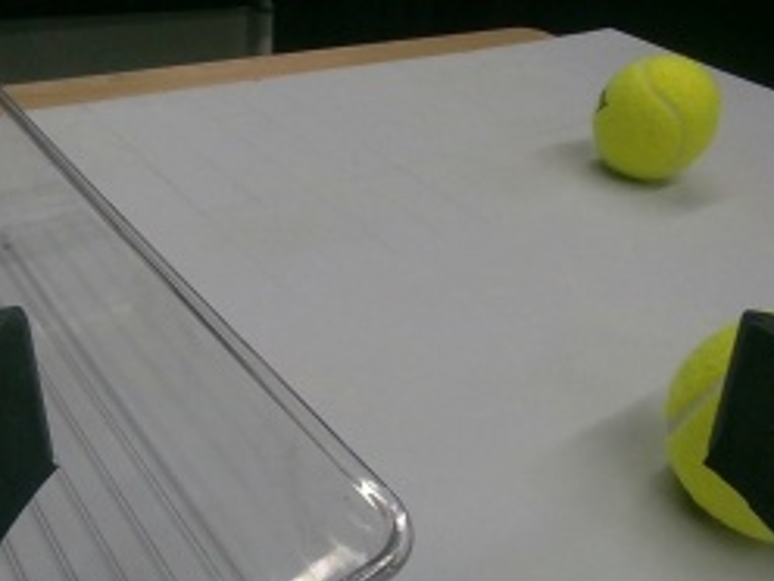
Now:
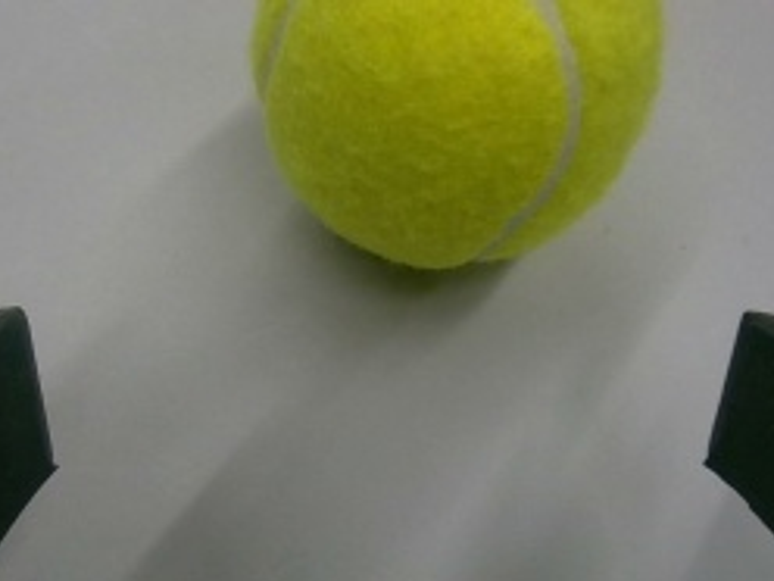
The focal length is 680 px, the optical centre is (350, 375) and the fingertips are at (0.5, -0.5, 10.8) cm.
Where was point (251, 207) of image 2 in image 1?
[622, 473]
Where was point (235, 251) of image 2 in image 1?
[613, 497]
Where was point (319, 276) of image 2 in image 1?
[671, 528]
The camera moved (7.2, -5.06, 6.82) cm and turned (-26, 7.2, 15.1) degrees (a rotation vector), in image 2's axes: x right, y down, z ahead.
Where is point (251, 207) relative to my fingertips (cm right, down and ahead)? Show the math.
Match in image 1: (622, 473)
Lens distortion: small
Without the rotation = (622, 473) rotated by (26, -7.2, -15.1) degrees = (515, 96)
Parallax in x = 515 - 251 = 264 px
Pixels from centre = 515 - 350 = 165 px
Depth = (focal length * move right - pixels from centre * move ahead) / parallax = (680 * 7.2 - 165 * 6.82) / 264 = (4896 - 1125.3) / 264 = 3770.7 / 264 = 14.3 cm
Right of the camera = (x - centre x) * depth / focal length = (251 - 350) * 14.3 / 680 = -2.1 cm
Down from the camera = (y - centre y) * depth / focal length = (207 - 375) * 14.3 / 680 = -3.5 cm
From the fingertips = (right, down, depth) - fingertips = (-2.1, -3.5, 14.3) - (0.5, -0.5, 10.8) = (-2.6, -3.0, 3.5) cm
Between the fingers? no
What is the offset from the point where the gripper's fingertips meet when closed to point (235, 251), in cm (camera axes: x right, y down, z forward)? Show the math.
Match in image 1: (613, 497)
Lens distortion: small
Without the rotation = (613, 497) rotated by (26, -7.2, -15.1) degrees = (509, 123)
Parallax in x = 509 - 235 = 274 px
Pixels from centre = 509 - 350 = 159 px
Depth = (focal length * move right - pixels from centre * move ahead) / parallax = (680 * 7.2 - 159 * 6.82) / 274 = (4896 - 1084.38) / 274 = 3811.62 / 274 = 13.9 cm
Right of the camera = (x - centre x) * depth / focal length = (235 - 350) * 13.9 / 680 = -2.4 cm
Down from the camera = (y - centre y) * depth / focal length = (251 - 375) * 13.9 / 680 = -2.5 cm
From the fingertips = (right, down, depth) - fingertips = (-2.4, -2.5, 13.9) - (0.5, -0.5, 10.8) = (-2.9, -2.0, 3.1) cm
Between the fingers? no
